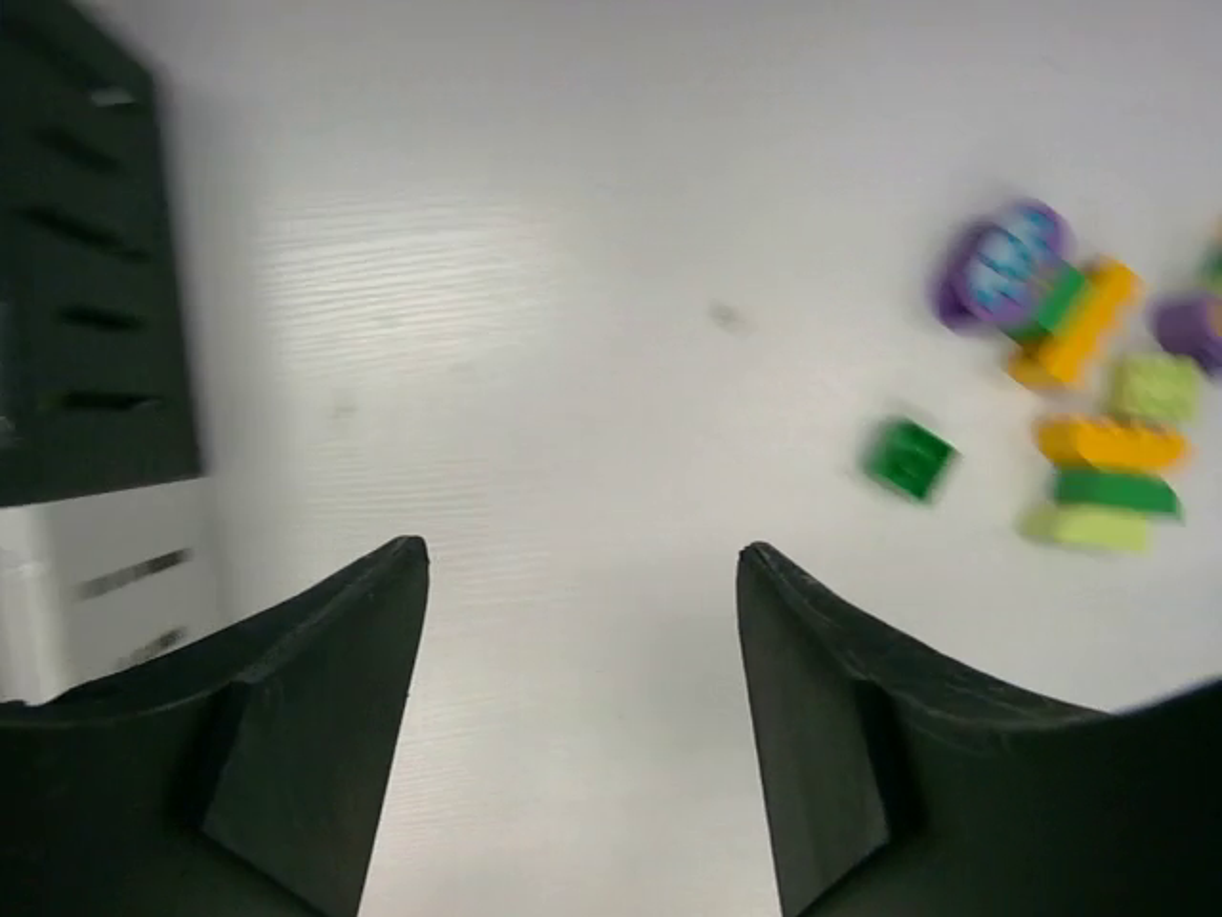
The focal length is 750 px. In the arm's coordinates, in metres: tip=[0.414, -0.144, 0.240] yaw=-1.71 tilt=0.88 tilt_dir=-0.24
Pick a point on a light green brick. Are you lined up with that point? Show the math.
Light green brick: at (1156, 386)
Going straight down, the gripper lands at: (539, 499)
Error right in the picture ≈ 0.307 m
Error up in the picture ≈ 0.057 m
Picture right, in the arm's axes = (cos(yaw), sin(yaw)) = (cos(-1.71), sin(-1.71)) = (-0.139, -0.990)
Picture up, in the arm's axes = (-sin(yaw), cos(yaw)) = (0.990, -0.139)
Move = error right * picture right + error up * picture up = 0.307 * (-0.139, -0.990) + 0.057 * (0.990, -0.139) = (0.014, -0.312) m
Goal = tip + move = (0.414, -0.144) + (0.014, -0.312) = (0.428, -0.456) m
Distance to move = sqrt(0.014^2 + (-0.312)^2) = 0.312 m
Lined up (within 0.02 m)? 0.312 >= 0.02, so no
